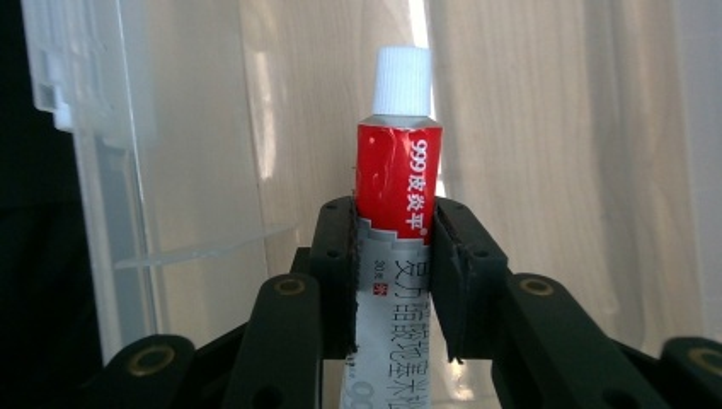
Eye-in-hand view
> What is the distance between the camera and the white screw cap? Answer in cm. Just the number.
9.3
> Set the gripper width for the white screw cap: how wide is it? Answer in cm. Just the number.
1.4
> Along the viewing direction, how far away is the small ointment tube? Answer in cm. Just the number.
9.2
